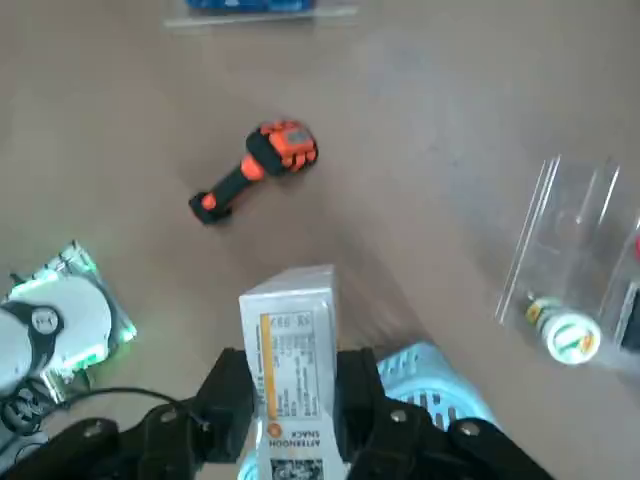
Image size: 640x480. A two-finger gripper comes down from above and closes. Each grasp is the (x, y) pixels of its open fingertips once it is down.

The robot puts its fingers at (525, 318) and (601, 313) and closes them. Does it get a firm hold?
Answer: Yes

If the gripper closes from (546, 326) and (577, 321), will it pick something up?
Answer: No

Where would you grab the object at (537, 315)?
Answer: [[537, 350], [591, 308]]

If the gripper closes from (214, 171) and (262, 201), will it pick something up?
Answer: Yes

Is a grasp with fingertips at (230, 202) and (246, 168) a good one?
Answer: No

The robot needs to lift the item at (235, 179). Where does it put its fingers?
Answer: [[240, 157], [260, 190]]

